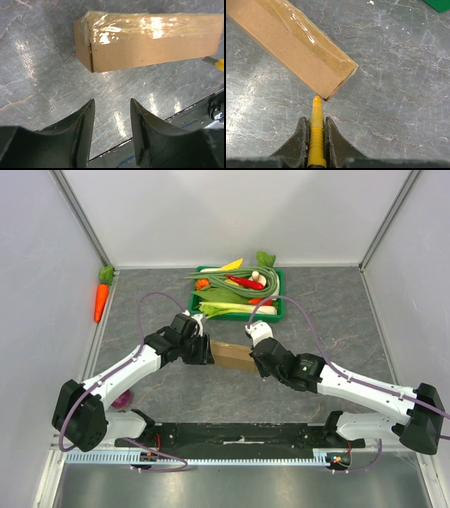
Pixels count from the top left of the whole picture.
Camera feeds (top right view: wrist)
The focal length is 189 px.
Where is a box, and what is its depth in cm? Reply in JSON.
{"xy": [279, 33], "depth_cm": 19.1}
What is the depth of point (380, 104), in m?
0.296
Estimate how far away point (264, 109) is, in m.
0.285
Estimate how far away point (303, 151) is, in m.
0.086
